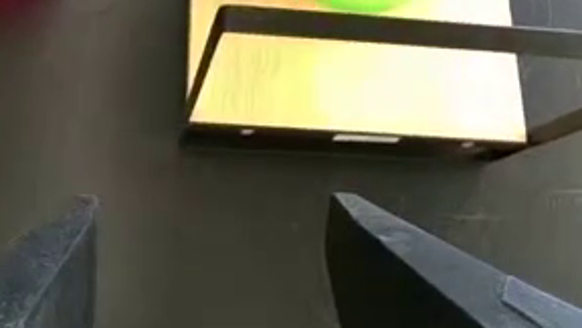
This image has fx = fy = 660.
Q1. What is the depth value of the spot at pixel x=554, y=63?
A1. 0.48 metres.

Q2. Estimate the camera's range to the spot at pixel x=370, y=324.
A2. 0.09 metres.

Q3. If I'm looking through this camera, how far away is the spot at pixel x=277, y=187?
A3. 0.41 metres.

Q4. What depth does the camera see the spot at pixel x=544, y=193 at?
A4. 0.45 metres.

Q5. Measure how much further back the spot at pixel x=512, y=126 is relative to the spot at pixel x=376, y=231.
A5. 0.31 metres.

